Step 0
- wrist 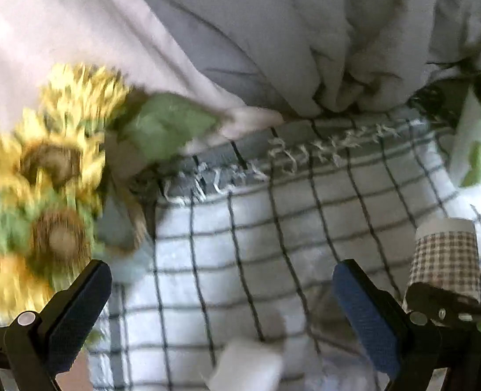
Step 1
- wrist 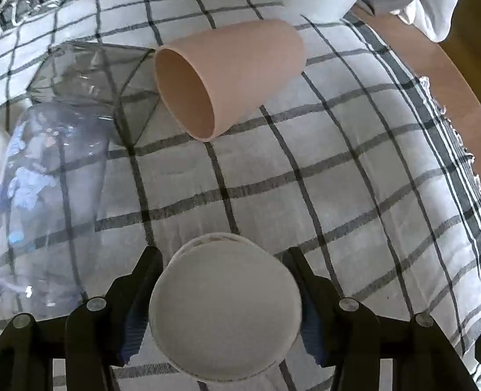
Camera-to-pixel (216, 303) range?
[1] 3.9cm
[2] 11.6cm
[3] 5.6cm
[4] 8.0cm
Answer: 4
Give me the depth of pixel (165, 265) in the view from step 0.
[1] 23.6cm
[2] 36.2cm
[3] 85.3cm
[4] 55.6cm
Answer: 2
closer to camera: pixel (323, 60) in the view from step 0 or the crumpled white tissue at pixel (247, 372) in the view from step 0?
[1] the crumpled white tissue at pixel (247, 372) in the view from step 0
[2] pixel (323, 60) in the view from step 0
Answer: 1
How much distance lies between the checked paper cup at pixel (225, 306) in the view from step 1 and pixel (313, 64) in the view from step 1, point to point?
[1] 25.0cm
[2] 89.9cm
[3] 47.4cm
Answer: 1
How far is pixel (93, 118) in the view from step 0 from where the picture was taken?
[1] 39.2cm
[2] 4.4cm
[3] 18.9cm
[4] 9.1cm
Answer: 3
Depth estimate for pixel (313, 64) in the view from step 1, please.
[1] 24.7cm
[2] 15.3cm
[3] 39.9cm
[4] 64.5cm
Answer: 1
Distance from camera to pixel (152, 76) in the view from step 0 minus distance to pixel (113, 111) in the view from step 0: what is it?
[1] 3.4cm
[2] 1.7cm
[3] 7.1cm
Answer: 3
